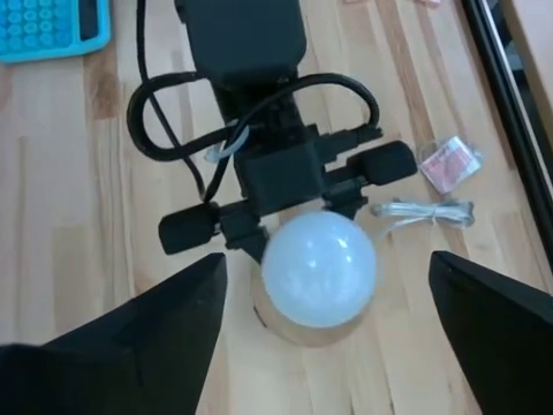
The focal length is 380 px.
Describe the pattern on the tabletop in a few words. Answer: Light wood-grain planks
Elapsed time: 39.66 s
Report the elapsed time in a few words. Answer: 39.66 s
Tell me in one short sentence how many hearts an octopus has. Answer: An octopus has three hearts.
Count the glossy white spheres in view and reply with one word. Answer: One
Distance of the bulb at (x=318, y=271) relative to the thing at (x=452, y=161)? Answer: The distance separating the thing at (x=452, y=161) and the bulb at (x=318, y=271) is roughly 387 mm.
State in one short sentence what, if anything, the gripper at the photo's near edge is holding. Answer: The gripper at the near edge isn't holding anything.
